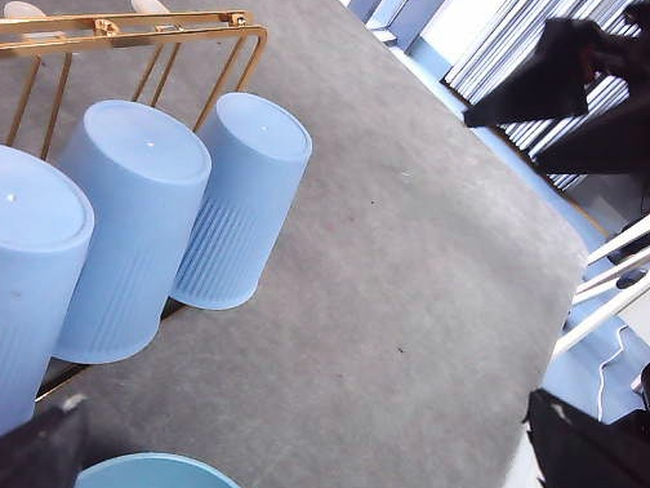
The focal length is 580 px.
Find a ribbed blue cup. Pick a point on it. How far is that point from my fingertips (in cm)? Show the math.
Where the fingertips would meet: at (313, 411), depth ≈ 12.3 cm
Ribbed blue cup: at (257, 143), depth ≈ 29.8 cm
Ahead = object depth − fingertip depth = 29.8 − 12.3 = 17.5 cm
Right of the fingertips ≈ -2.7 cm
Down from the fingertips ≈ -9.4 cm
Straight-line distance = √(ahead² + right² + down²) = √(17.5² + (-2.7)² + (-9.4)²) = 20.0 cm
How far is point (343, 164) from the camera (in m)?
0.642
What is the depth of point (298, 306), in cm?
46.3
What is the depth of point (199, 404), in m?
0.361
